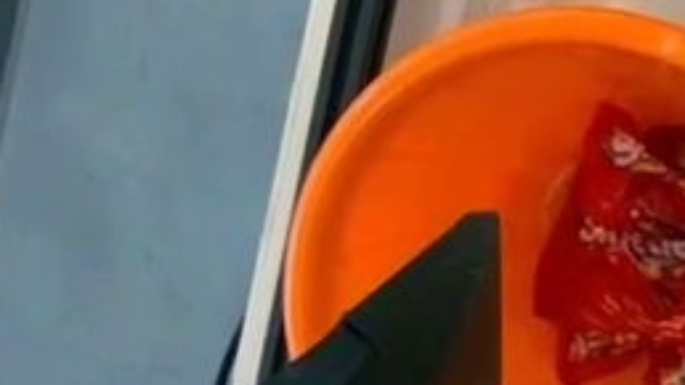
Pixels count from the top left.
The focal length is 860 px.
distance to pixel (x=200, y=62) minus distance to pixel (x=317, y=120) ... 106.7 centimetres
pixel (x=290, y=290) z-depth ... 26.9 centimetres
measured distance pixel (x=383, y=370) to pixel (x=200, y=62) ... 143.2 centimetres
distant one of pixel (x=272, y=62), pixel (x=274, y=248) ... pixel (x=272, y=62)
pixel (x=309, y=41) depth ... 40.6 centimetres
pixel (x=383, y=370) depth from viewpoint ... 6.8 centimetres
